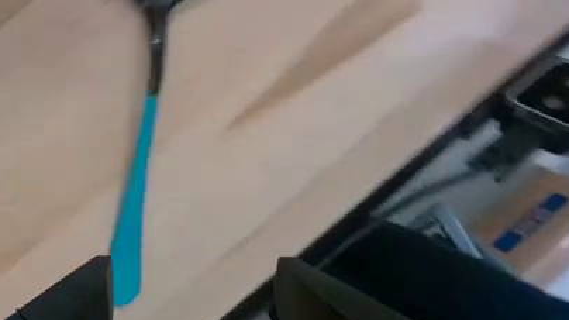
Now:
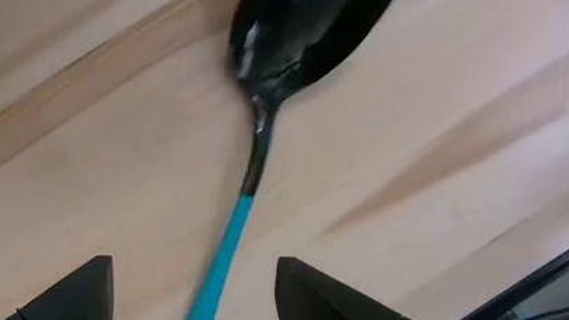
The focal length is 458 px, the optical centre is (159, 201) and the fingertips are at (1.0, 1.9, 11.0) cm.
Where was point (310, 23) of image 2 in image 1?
out of view
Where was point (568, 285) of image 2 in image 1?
[443, 161]
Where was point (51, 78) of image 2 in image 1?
out of view
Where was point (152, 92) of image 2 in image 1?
[56, 7]
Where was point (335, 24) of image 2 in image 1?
out of view
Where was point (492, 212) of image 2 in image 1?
[373, 100]
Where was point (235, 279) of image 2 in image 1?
[156, 174]
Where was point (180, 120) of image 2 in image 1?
[84, 32]
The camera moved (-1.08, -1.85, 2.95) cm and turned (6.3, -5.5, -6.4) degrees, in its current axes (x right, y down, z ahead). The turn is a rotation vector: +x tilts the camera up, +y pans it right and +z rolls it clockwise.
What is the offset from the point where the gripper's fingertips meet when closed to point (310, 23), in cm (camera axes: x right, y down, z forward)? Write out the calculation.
In image 1: out of view, so can't triangulate
Depth by eye: about 12.0 cm
Right of the camera = (x - centre x) * depth / focal length = (310 - 159) * 12.0 / 458 = 4.0 cm
Down from the camera = (y - centre y) * depth / focal length = (23 - 201) * 12.0 / 458 = -4.7 cm
Offset = (right, down, depth) - fingertips = (4.0, -4.7, 12.0) - (1.0, 1.9, 11.0) = (3.0, -6.6, 1.0) cm
If I closed now, would that point be between the fingertips? no
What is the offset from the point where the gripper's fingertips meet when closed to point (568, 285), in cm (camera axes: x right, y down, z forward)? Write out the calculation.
In image 1: (443, 161)
Lens distortion: small
Without the rotation = (443, 161) rotated by (-6.3, 5.5, 6.4) degrees = (508, 247)
Parallax in x = 508 - 568 = -60 px
Pixels from centre = 508 - 159 = 349 px
Depth = (focal length * move right - pixels from centre * move ahead) / parallax = (458 * (-1.08) - 349 * 2.95) / (-60) = (-494.64 - 1029.55) / (-60) = -1524.19 / (-60) = 25.4 cm
Right of the camera: about 23.0 cm
Down from the camera: about 4.7 cm
Offset = (right, down, depth) - fingertips = (23.0, 4.7, 25.4) - (1.0, 1.9, 11.0) = (22.0, 2.8, 14.4) cm
If I closed now, would that point be between the fingertips? no
